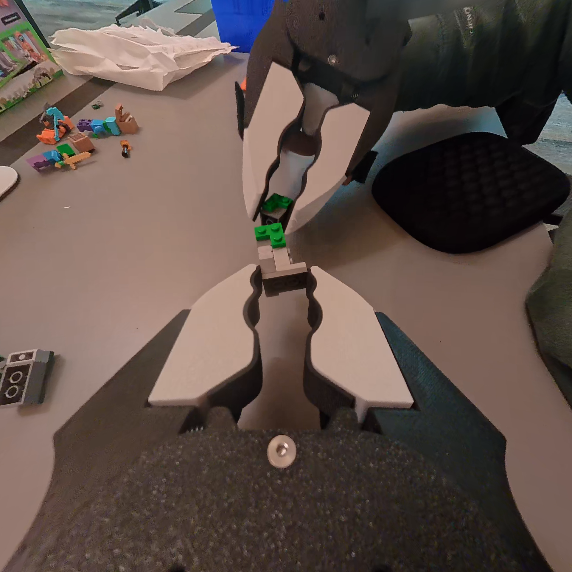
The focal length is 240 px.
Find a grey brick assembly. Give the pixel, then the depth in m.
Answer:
(278, 263), 0.129 m

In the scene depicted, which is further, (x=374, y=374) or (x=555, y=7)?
(x=555, y=7)

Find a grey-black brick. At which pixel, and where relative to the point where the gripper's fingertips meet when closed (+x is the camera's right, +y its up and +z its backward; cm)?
(21, 377), offset (-15.8, -6.5, -0.1)

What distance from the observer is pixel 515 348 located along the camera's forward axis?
0.553ft

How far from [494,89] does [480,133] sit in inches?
1.66

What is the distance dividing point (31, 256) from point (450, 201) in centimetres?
37.3

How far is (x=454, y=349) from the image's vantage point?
0.552ft

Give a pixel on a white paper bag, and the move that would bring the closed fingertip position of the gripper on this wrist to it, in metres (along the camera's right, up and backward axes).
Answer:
(136, 58), offset (-0.223, 0.330, -0.215)

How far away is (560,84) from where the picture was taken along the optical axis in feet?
0.753

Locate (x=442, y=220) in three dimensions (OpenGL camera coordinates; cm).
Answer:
(13.5, 5.6, -20.7)

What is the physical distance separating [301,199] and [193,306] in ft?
0.344

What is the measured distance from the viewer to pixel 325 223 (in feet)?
0.750

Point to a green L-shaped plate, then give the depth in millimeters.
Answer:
(269,236), 138 millimeters

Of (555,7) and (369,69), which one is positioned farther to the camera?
(555,7)

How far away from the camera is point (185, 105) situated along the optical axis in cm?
34.3

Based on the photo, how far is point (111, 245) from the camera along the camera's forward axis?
21.5 centimetres

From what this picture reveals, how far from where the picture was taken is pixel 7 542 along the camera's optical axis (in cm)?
11.9

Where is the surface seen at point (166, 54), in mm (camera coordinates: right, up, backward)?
(-175, 342, -354)

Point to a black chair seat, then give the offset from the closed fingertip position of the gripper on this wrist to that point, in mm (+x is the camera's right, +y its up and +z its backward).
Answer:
(470,192), offset (173, 78, -79)

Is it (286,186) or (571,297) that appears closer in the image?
(571,297)

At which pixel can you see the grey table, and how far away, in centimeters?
(124, 263), 20.5 centimeters

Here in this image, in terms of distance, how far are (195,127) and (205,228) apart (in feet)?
0.601

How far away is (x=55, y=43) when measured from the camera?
1.333 ft
